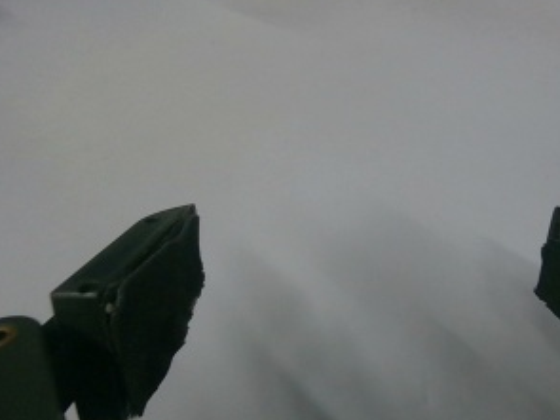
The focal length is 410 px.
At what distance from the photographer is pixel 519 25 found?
0.221 metres

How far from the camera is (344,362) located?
0.120 m

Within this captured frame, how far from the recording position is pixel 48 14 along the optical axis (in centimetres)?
36.1

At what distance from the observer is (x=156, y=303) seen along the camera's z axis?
74 millimetres

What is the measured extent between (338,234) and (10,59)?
289 mm

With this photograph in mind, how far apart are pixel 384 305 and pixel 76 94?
0.741 ft

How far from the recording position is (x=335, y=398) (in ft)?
0.373

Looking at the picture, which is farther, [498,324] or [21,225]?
[21,225]

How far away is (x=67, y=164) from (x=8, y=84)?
4.54 inches

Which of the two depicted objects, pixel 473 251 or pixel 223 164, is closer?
pixel 473 251

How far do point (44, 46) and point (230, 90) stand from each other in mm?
175

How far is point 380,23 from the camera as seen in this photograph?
0.827 ft

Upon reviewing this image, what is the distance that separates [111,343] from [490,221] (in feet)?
0.415

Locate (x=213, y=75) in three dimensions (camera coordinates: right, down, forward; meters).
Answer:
(-0.038, -0.079, 0.246)

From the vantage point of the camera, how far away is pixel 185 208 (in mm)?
89

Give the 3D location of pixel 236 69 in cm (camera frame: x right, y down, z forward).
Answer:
(-2.5, -8.3, 24.6)

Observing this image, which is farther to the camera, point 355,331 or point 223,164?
point 223,164

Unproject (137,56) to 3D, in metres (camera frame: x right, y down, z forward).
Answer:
(-0.092, -0.101, 0.281)

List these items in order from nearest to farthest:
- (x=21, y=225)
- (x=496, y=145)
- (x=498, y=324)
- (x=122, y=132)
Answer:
(x=498, y=324), (x=496, y=145), (x=21, y=225), (x=122, y=132)

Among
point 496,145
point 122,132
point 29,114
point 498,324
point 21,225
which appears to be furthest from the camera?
point 29,114

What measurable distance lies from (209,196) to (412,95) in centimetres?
10.9

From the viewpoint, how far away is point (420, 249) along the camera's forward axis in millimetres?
139

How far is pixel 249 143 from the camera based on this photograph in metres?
0.197
